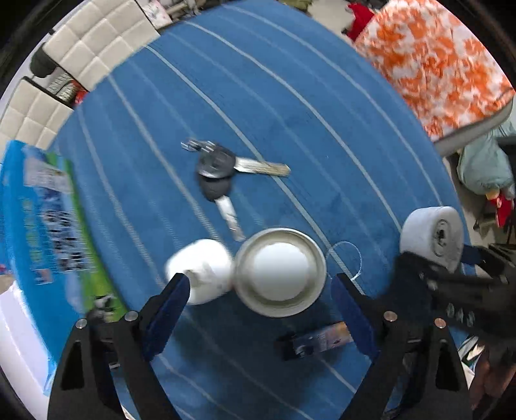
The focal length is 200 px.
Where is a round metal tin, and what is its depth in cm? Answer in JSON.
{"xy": [279, 271], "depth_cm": 15.3}
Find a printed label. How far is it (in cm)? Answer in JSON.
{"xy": [318, 339], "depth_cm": 15.4}
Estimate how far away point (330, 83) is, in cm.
16.3
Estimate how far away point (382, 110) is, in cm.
16.0
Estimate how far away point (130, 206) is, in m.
0.170
